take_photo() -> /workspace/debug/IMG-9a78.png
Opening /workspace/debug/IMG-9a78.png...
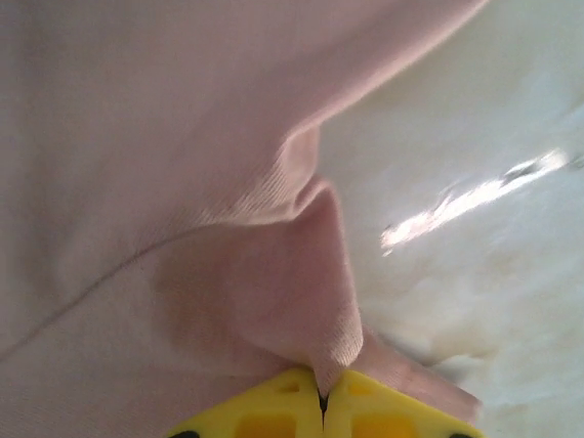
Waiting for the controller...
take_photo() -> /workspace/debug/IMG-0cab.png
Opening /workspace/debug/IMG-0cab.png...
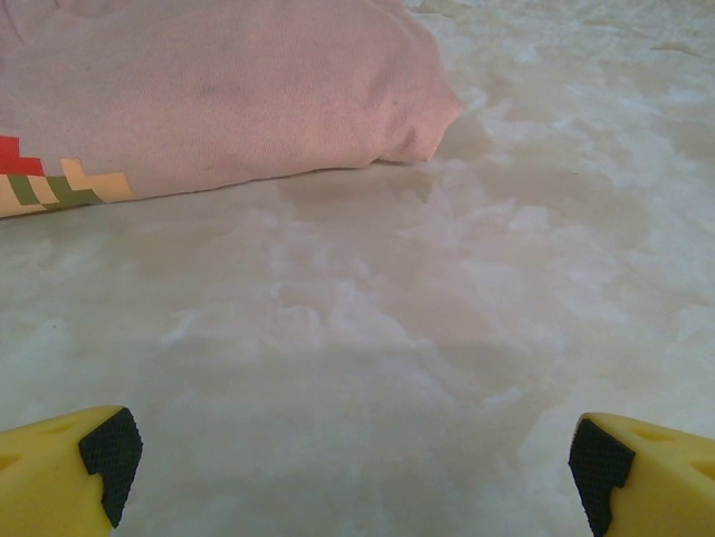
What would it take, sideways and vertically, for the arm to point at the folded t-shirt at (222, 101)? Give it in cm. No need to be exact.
5 cm left and 6 cm up should do it.
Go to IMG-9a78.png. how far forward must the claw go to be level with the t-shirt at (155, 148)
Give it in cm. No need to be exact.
Approximately 2 cm.
